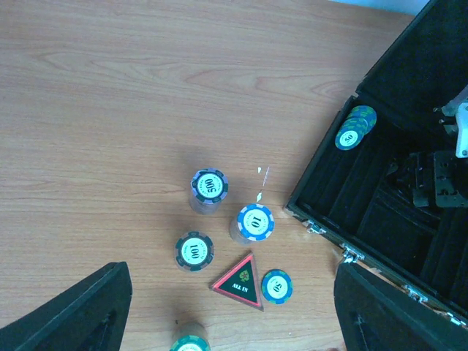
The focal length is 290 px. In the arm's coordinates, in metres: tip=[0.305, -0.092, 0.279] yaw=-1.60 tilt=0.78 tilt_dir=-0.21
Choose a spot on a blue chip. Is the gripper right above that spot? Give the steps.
Blue chip: pixel (276, 283)
Going straight down, the gripper lands at: (194, 275)
Offset right in the picture ≈ 0.101 m
Offset up in the picture ≈ -0.009 m
Picture right, in the arm's axes = (cos(yaw), sin(yaw)) = (cos(-1.60), sin(-1.60)) = (-0.029, -1.000)
Picture up, in the arm's axes = (-sin(yaw), cos(yaw)) = (1.000, -0.029)
Move = offset right × picture right + offset up × picture up = 0.101 × (-0.029, -1.000) + (-0.009) × (1.000, -0.029) = (-0.012, -0.101) m
Goal = tip + move = (0.305, -0.092) + (-0.012, -0.101) = (0.293, -0.193) m
Length of the move = √((-0.012)² + (-0.101)²) = 0.102 m
Lined up (within 0.02 m)? 0.102 ≥ 0.02, so no
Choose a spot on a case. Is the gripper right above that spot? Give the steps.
Case: pixel (397, 222)
Going straight down, the gripper lands at: (194, 275)
Offset right in the picture ≈ 0.279 m
Offset up in the picture ≈ 0.069 m
Picture right, in the arm's axes = (cos(yaw), sin(yaw)) = (cos(-1.60), sin(-1.60)) = (-0.029, -1.000)
Picture up, in the arm's axes = (-sin(yaw), cos(yaw)) = (1.000, -0.029)
Move = offset right × picture right + offset up × picture up = 0.279 × (-0.029, -1.000) + 0.069 × (1.000, -0.029) = (0.061, -0.281) m
Goal = tip + move = (0.305, -0.092) + (0.061, -0.281) = (0.366, -0.373) m
Length of the move = √(0.061² + (-0.281)²) = 0.288 m
Lined up (within 0.02 m)? 0.288 ≥ 0.02, so no
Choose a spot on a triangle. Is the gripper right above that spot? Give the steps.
Triangle: pixel (238, 284)
Going straight down, the gripper lands at: (194, 275)
Offset right in the picture ≈ 0.052 m
Offset up in the picture ≈ -0.010 m
Picture right, in the arm's axes = (cos(yaw), sin(yaw)) = (cos(-1.60), sin(-1.60)) = (-0.029, -1.000)
Picture up, in the arm's axes = (-sin(yaw), cos(yaw)) = (1.000, -0.029)
Move = offset right × picture right + offset up × picture up = 0.052 × (-0.029, -1.000) + (-0.010) × (1.000, -0.029) = (-0.012, -0.052) m
Goal = tip + move = (0.305, -0.092) + (-0.012, -0.052) = (0.293, -0.144) m
Length of the move = √((-0.012)² + (-0.052)²) = 0.053 m
Lined up (within 0.02 m)? 0.053 ≥ 0.02, so no
